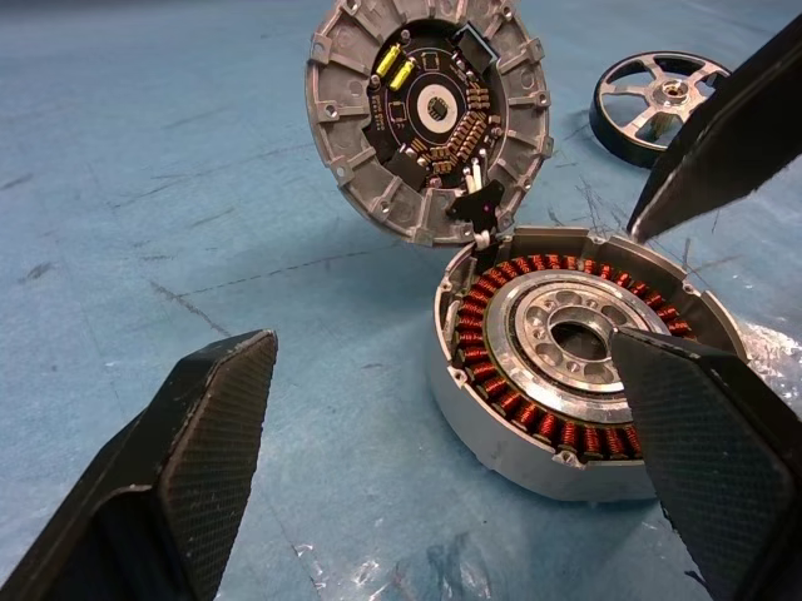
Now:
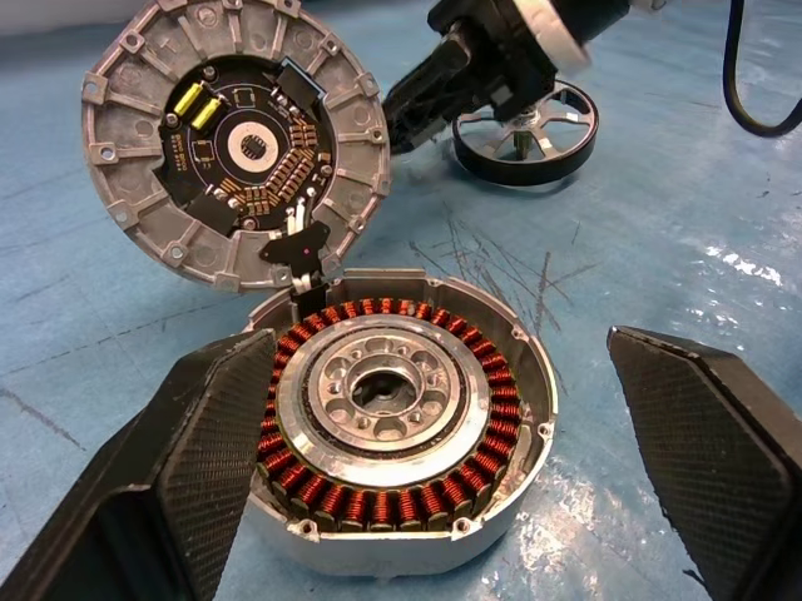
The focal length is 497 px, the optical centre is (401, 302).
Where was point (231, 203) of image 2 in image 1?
[420, 162]
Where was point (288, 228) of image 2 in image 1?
[469, 187]
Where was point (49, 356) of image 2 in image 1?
[225, 282]
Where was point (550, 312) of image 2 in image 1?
hidden
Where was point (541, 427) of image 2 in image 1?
hidden
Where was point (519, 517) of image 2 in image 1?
hidden
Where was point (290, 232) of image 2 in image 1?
[470, 190]
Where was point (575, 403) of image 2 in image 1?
hidden
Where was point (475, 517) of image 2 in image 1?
hidden
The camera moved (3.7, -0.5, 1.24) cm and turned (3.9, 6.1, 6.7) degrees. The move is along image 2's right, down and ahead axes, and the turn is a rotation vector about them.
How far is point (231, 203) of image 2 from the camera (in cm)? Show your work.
Same point in image 1: (420, 162)
Lens distortion: small
Without the rotation = (420, 162) rotated by (-3.9, -6.1, -6.7) degrees = (353, 199)
Disparity in x = 353 - 231 = 122 px
Pixels from centre = 353 - 401 = -48 px
Depth = (focal length * move right - pixels from centre * move ahead) / disparity = (497 * 3.7 - (-48) * 1.24) / 122 = (1838.9 - (-59.52)) / 122 = 1898.42 / 122 = 15.6 cm
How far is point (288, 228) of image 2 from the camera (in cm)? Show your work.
Same point in image 1: (469, 187)
Lens distortion: small
Without the rotation = (469, 187) rotated by (-3.9, -6.1, -6.7) degrees = (404, 219)
Disparity in x = 404 - 288 = 116 px
Pixels from centre = 404 - 401 = 3 px
Depth = (focal length * move right - pixels from centre * move ahead) / disparity = (497 * 3.7 - 3 * 1.24) / 116 = (1838.9 - 3.72) / 116 = 1835.18 / 116 = 15.8 cm
